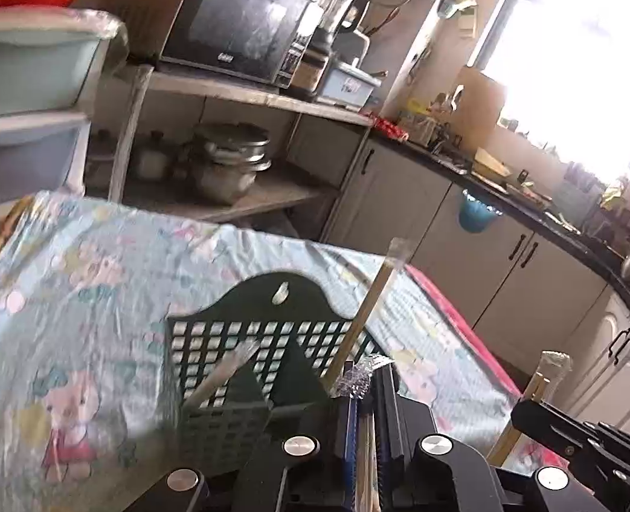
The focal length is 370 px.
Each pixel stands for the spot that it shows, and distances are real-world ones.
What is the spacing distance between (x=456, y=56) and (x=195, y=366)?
6.958ft

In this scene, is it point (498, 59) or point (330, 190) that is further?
point (498, 59)

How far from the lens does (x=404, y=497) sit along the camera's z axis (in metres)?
0.06

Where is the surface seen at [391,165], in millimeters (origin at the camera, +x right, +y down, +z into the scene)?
(325, -397, 1564)

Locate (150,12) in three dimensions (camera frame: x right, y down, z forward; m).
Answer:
(-0.346, -0.492, 0.582)

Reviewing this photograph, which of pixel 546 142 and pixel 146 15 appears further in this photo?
pixel 546 142

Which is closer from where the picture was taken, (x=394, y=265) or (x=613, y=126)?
(x=394, y=265)

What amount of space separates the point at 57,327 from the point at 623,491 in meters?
0.46

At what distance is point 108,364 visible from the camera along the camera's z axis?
1.024ft

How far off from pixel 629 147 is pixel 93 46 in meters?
2.35

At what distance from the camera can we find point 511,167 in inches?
70.33

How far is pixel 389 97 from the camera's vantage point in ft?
5.90

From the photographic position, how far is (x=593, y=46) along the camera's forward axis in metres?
1.46

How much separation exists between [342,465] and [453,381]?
1.558 feet

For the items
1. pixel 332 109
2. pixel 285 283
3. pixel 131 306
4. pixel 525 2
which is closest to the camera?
pixel 285 283

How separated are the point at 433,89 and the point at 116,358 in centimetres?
204.9

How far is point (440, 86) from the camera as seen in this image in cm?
185.6

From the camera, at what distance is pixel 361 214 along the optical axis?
1.68 m

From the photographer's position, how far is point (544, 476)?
0.05 metres

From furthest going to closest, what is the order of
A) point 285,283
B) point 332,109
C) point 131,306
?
point 332,109
point 131,306
point 285,283

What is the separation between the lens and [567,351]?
1.29m

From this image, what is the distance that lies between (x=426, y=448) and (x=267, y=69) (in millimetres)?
979

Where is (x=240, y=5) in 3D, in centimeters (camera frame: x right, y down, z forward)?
(-17.8, -54.5, 66.7)
